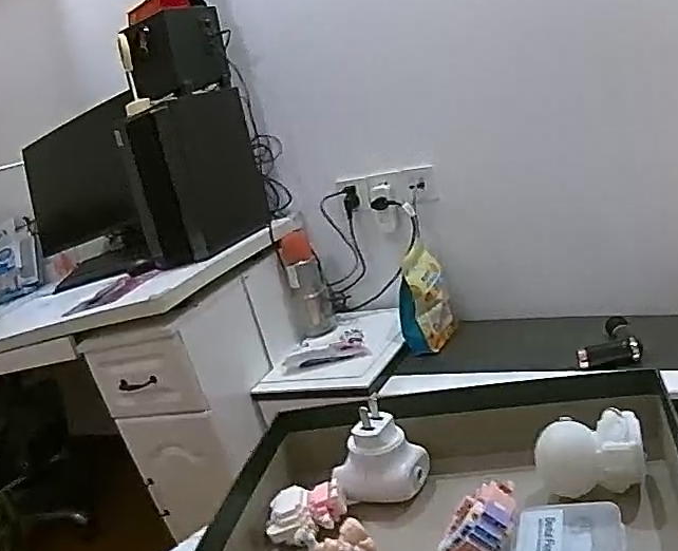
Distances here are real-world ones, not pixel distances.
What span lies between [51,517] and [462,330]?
1.455 metres

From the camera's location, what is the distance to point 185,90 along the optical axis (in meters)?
1.418

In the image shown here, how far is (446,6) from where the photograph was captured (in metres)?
1.367

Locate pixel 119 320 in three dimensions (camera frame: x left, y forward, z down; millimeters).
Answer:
(452, 1299, 67)

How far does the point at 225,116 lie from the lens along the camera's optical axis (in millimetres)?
1512

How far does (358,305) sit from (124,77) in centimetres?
99.1

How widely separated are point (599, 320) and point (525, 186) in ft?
1.144

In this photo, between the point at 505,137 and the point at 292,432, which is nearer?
the point at 292,432

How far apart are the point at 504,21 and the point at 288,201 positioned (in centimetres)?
69.4

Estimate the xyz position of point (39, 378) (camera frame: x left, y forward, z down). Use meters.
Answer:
(1.033, 2.059, 0.273)

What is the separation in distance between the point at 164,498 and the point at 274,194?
80.0 centimetres

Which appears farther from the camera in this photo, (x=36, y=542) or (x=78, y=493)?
(x=78, y=493)

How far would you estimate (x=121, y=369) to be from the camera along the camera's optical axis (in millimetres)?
1355

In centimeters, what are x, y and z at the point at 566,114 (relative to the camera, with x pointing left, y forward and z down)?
(-46.1, 132.8, -36.9)

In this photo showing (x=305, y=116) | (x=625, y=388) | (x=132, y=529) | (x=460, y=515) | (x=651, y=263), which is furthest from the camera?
(x=132, y=529)

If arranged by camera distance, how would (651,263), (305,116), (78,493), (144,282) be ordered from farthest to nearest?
1. (78,493)
2. (305,116)
3. (144,282)
4. (651,263)

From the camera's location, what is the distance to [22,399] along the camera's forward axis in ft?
6.228

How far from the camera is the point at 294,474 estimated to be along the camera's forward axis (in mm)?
476

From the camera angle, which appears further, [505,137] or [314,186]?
[314,186]

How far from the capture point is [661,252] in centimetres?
131.5

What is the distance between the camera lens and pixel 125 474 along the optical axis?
2.189 metres

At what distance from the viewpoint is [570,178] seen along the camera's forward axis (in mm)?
1366

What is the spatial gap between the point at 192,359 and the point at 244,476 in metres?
0.904
